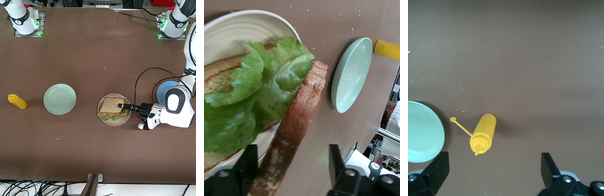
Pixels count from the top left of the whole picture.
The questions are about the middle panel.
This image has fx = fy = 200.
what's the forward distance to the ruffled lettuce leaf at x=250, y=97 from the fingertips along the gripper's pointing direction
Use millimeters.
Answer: 41 millimeters
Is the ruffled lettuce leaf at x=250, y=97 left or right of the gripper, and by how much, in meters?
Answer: left by 0.046 meters
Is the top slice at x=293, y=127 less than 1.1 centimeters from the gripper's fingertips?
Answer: no
